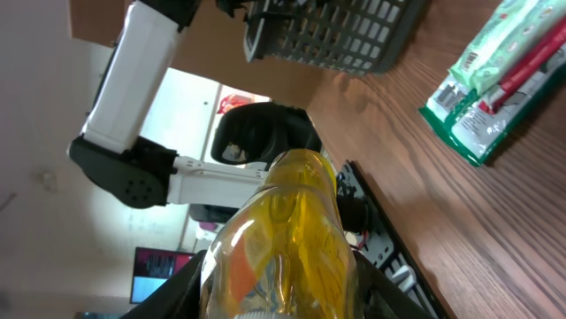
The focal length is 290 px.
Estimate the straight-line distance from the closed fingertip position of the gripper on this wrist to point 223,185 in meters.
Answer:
0.330

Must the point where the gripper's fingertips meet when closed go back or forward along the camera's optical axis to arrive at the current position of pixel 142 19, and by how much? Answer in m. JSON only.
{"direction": "forward", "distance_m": 0.213}

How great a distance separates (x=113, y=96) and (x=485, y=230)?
0.466 metres

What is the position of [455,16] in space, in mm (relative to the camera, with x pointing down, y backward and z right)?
(-222, -443, 275)

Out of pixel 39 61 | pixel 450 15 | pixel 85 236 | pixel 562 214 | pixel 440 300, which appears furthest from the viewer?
pixel 85 236

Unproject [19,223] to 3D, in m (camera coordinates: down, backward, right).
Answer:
(0.706, -3.098, -2.840)

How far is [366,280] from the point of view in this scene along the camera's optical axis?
0.240 feet

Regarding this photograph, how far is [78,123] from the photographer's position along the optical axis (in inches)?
106.85

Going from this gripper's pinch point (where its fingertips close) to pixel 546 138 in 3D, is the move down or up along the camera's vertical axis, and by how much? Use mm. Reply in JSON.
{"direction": "up", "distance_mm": 56}

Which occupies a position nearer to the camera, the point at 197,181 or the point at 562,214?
the point at 562,214

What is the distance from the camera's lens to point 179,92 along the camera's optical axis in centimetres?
260.0

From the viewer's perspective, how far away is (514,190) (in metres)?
0.312

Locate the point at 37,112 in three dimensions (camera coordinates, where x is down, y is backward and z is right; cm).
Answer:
(-42.1, -260.6, -222.8)

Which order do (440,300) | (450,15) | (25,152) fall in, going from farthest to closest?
(25,152)
(450,15)
(440,300)

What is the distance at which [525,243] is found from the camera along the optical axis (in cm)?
29.1

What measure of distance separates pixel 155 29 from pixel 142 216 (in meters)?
3.442

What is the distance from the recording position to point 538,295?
274 millimetres

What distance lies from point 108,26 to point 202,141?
6.626ft

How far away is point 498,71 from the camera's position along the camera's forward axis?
1.059 feet

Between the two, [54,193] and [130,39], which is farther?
[54,193]

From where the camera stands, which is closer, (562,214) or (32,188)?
(562,214)

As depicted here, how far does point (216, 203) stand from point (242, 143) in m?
1.376

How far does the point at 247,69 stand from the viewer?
0.899 metres

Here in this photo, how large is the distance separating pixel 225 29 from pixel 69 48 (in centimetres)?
235.6

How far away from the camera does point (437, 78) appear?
0.453 metres

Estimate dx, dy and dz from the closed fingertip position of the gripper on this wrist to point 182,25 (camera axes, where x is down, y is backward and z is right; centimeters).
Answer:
(-18.4, -22.4, -10.9)

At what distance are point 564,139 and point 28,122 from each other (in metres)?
3.532
